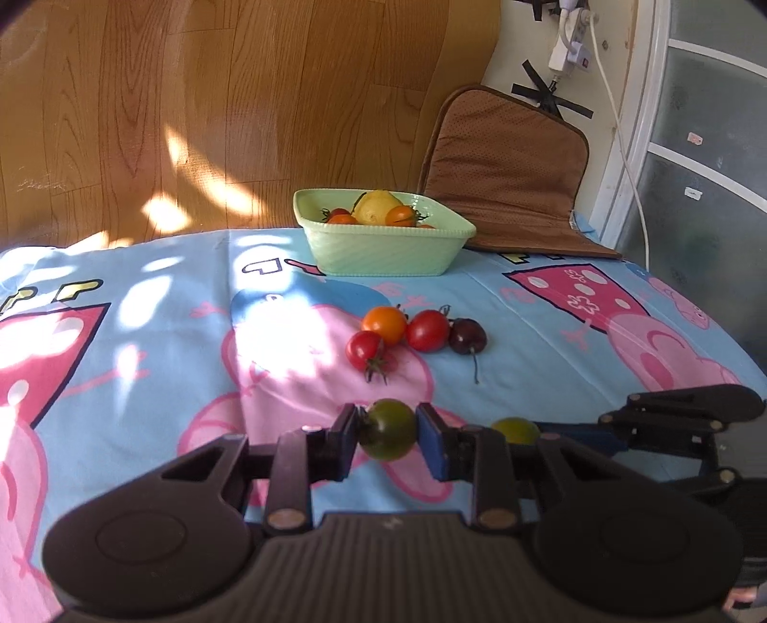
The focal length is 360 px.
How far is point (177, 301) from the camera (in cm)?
24.7
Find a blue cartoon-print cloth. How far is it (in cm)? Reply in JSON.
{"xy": [144, 384], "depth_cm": 17.4}
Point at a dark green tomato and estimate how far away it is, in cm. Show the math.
Position in the image: (387, 439)
Endpoints: (380, 460), (398, 400)
Apparent size = √((398 - 380)² + (460 - 400)²) = 63 px
Actual size ≈ 2.7 cm
Distance = focal length × actual size / apparent size = 360 × 2.7 / 63 = 15.4 cm
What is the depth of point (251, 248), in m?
0.340
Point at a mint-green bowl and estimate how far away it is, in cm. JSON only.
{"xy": [384, 254], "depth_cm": 31.3}
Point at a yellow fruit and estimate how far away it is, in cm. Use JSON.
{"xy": [379, 206], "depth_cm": 36.6}
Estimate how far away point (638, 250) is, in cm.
64.9
